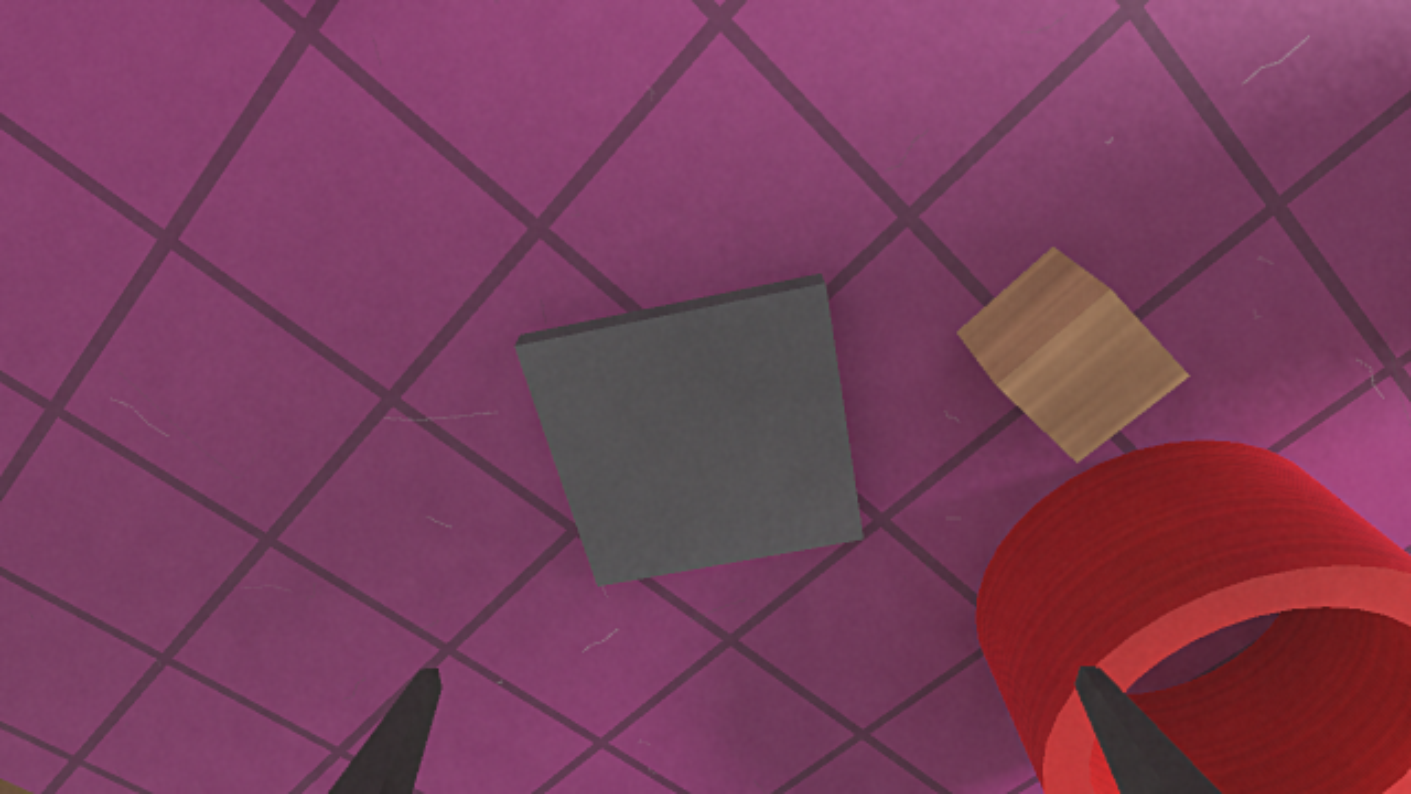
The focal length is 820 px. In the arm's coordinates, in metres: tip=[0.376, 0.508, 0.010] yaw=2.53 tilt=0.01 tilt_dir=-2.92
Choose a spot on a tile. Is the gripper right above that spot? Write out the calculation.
Tile: at (699, 431)
Spot straight below the gripper: (737, 457)
Offset right in the image ≈ -0.010 m
Offset up in the image ≈ 0.007 m
Image right, in the arm's axes = (cos(yaw), sin(yaw)) = (cos(2.53), sin(2.53)) = (-0.819, 0.574)
Image up, in the arm's axes = (-sin(yaw), cos(yaw)) = (-0.574, -0.819)
Move = offset right * image right + offset up * image up = -0.010 * (-0.819, 0.574) + 0.007 * (-0.574, -0.819) = (0.004, -0.011) m
Target = tip + move = (0.376, 0.508) + (0.004, -0.011) = (0.380, 0.497) m
Length of the move = sqrt(0.004^2 + (-0.011)^2) = 0.012 m
Lined up (within 0.02 m)? 0.012 < 0.02, so yes
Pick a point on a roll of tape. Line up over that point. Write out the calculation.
Roll of tape: at (1191, 574)
Spot straight below the gripper: (737, 457)
Offset right in the image ≈ 0.090 m
Offset up in the image ≈ -0.006 m
Image right, in the arm's axes = (cos(yaw), sin(yaw)) = (cos(2.53), sin(2.53)) = (-0.819, 0.574)
Image up, in the arm's axes = (-sin(yaw), cos(yaw)) = (-0.574, -0.819)
Move = offset right * image right + offset up * image up = 0.090 * (-0.819, 0.574) + (-0.006) * (-0.574, -0.819) = (-0.070, 0.057) m
Target = tip + move = (0.376, 0.508) + (-0.070, 0.057) = (0.306, 0.565) m
Length of the move = sqrt((-0.070)^2 + 0.057^2) = 0.090 m
Lined up already (within 0.02 m)? 0.090 >= 0.02, so no
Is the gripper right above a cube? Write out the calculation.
Cube: at (1070, 353)
Spot straight below the gripper: (737, 457)
Offset right in the image ≈ 0.062 m
Offset up in the image ≈ 0.036 m
Image right, in the arm's axes = (cos(yaw), sin(yaw)) = (cos(2.53), sin(2.53)) = (-0.819, 0.574)
Image up, in the arm's axes = (-sin(yaw), cos(yaw)) = (-0.574, -0.819)
Move = offset right * image right + offset up * image up = 0.062 * (-0.819, 0.574) + 0.036 * (-0.574, -0.819) = (-0.071, 0.006) m
Target = tip + move = (0.376, 0.508) + (-0.071, 0.006) = (0.305, 0.514) m
Length of the move = sqrt((-0.071)^2 + 0.006^2) = 0.071 m
Lined up (within 0.02 m)? 0.071 >= 0.02, so no
